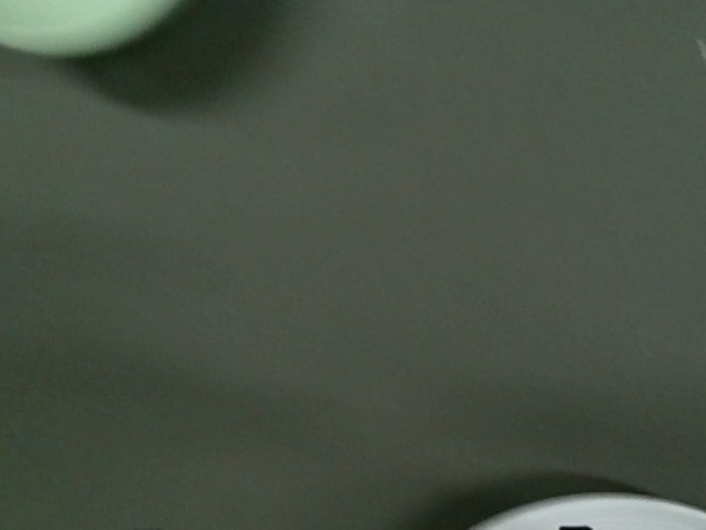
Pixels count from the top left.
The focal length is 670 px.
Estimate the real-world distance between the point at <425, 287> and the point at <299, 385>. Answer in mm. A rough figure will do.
roughly 79 mm
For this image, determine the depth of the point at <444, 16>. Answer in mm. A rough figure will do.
roughly 288 mm
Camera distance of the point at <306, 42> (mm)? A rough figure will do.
roughly 298 mm
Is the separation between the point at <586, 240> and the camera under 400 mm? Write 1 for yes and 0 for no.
1
